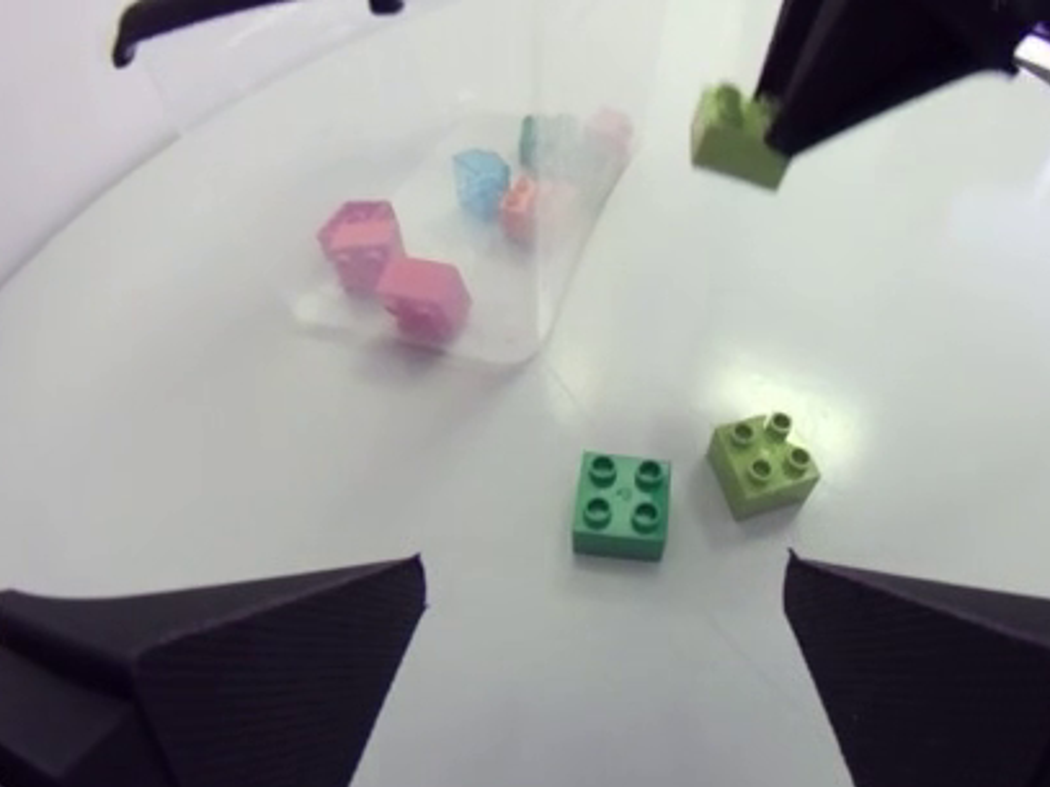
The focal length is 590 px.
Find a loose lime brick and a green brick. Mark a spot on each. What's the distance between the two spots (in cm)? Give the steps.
Loose lime brick: pixel (764, 465), depth ~ 20.4 cm
Green brick: pixel (625, 501), depth ~ 19.8 cm
Gap in the image plane ~ 5.2 cm
Depth gap = 20.4 - 19.8 = 0.6 cm
Straight-line distance = sqrt(gap in the image plane**2 + depth gap**2) = sqrt(5.2**2 + 0.6**2) = 5.2 cm
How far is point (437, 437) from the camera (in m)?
0.23
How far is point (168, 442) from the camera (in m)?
0.23
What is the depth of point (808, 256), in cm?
30.2
